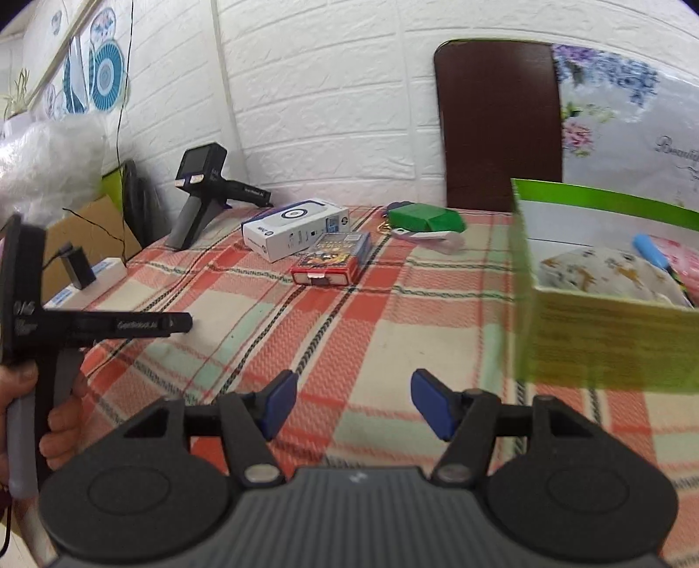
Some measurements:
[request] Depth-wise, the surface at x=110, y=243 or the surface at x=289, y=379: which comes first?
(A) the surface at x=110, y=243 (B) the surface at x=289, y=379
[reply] (B)
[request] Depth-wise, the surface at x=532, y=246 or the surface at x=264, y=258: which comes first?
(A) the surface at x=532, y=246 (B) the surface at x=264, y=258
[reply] (A)
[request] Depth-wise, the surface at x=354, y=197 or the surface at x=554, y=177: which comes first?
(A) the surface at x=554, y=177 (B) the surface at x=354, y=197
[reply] (A)
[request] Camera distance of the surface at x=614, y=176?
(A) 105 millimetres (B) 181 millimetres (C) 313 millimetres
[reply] (C)
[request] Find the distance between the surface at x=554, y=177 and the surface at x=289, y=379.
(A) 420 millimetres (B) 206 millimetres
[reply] (A)
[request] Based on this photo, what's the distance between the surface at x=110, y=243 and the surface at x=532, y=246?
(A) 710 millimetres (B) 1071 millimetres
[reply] (A)
